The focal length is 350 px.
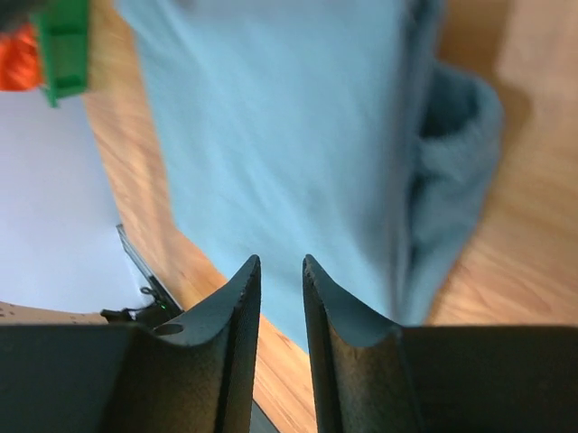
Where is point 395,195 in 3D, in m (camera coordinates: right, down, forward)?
(0.042, -0.008, 0.134)

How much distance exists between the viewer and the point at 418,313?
163 millimetres

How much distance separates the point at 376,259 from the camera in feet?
0.501

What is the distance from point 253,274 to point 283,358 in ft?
0.856

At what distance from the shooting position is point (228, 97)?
0.194 m

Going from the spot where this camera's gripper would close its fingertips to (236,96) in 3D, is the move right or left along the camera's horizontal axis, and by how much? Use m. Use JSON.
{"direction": "left", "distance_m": 0.025}

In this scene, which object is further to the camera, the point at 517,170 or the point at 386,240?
the point at 386,240

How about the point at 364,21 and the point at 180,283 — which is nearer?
the point at 364,21

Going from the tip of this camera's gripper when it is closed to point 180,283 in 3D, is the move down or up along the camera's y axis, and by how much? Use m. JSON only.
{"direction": "down", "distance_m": 0.095}

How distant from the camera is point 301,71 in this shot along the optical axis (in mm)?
151

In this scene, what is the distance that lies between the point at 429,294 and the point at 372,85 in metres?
0.094

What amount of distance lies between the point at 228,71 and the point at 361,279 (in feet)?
0.409

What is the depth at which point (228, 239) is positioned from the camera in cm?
27.0

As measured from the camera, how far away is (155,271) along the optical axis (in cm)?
71.2

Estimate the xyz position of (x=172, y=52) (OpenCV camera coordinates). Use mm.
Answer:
(-75, -109, 233)

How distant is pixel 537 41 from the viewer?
0.102 meters

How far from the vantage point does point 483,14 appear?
11.0cm

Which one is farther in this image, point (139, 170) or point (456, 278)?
point (139, 170)

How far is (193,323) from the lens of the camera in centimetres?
7.7

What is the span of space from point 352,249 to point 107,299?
0.955 metres

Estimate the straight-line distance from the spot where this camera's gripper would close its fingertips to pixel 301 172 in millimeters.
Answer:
49

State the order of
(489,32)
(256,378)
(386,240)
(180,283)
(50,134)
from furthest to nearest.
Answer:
(50,134) > (180,283) > (256,378) > (386,240) > (489,32)

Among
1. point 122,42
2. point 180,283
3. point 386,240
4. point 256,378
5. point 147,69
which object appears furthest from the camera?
point 180,283

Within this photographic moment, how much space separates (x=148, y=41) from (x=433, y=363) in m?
0.284

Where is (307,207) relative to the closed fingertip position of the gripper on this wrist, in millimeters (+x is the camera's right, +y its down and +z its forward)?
(12, -24, 29)

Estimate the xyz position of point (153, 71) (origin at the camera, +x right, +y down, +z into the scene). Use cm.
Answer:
(-10.3, -11.2, 27.1)

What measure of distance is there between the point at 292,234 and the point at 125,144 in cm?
43.0
